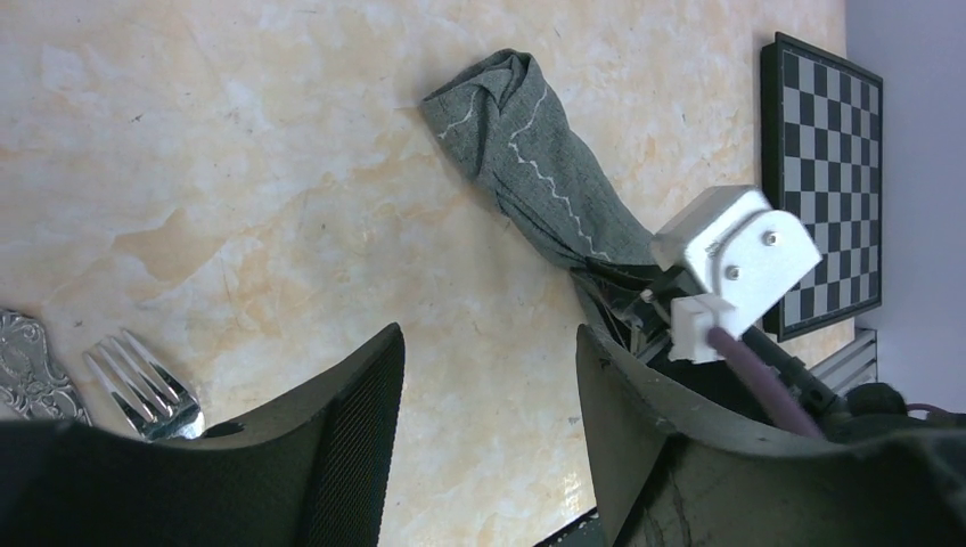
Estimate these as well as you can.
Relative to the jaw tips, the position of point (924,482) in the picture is lower.
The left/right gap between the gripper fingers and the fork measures 6 inches left.
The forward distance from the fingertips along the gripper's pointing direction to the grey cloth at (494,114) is 7 inches.
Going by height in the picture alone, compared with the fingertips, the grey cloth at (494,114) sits higher.
